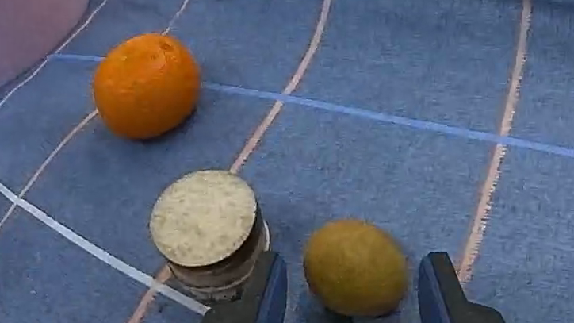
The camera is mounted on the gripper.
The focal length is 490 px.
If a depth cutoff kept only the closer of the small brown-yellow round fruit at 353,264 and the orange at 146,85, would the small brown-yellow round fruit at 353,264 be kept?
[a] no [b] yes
b
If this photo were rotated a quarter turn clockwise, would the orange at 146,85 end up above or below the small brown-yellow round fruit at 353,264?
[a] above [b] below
a
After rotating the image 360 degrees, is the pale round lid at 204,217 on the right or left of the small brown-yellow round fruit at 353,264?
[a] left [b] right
a
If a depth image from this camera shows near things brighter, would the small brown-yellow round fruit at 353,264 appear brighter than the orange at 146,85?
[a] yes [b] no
a
